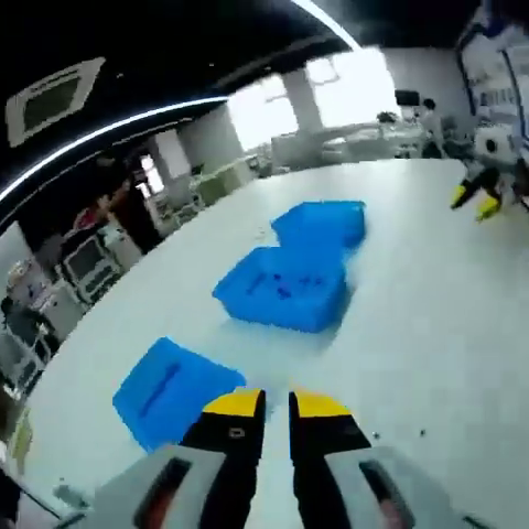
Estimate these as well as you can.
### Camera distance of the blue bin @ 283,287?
14.6 in

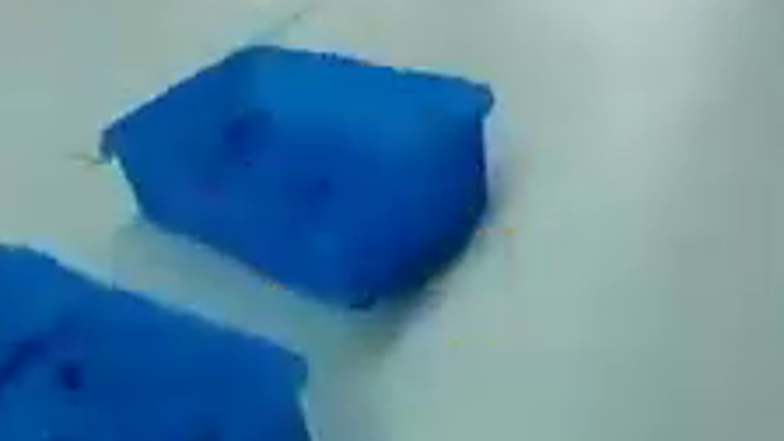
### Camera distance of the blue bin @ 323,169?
15.7 in

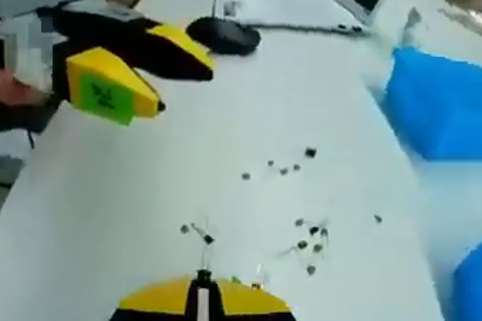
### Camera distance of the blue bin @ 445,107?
7.2 in

